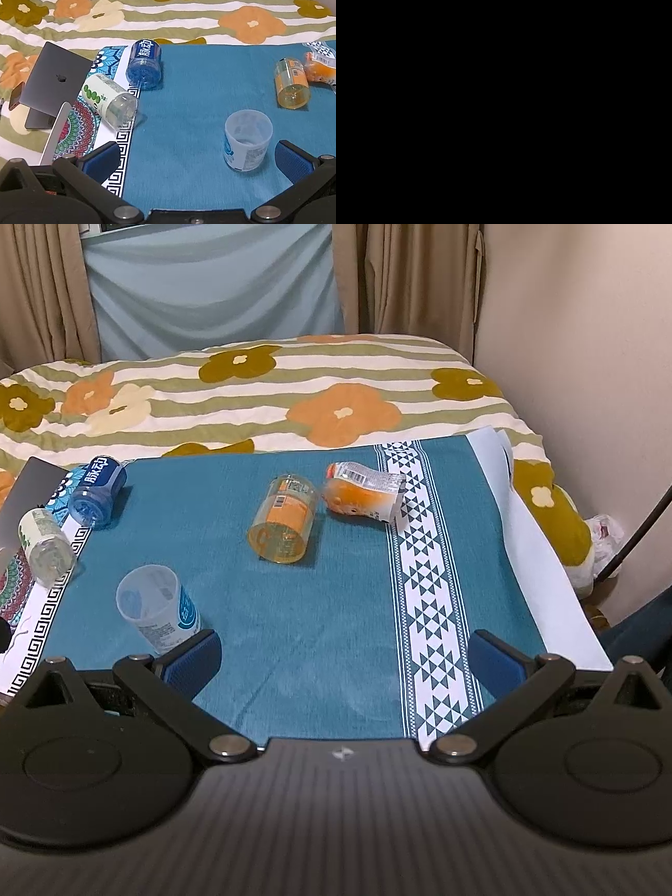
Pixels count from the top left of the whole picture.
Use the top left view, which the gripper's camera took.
- Estimate depth: the teal cloth located at 208,90. Roughly is fine.
- Roughly 454 mm
- How much distance lies between the green-dotted bottle located at 109,100 and the laptop located at 54,84, point to point? Roughly is fine.
- Roughly 421 mm
- Please, the length of the blue bottle located at 144,64? Roughly is fine.
- Roughly 101 mm
- How much distance separates the camera from the blue bottle located at 144,64? Roughly is fine.
- Roughly 423 mm
- Which of the green-dotted bottle located at 109,100 or the orange packet located at 323,69 is the shorter distance from the camera?
- The green-dotted bottle
- Distance from the blue bottle located at 144,64 to the orange packet located at 323,69? Roughly is fine.
- Roughly 341 mm
- What width must the gripper clear to close on the blue bottle located at 144,64? Roughly is fine.
- Roughly 62 mm
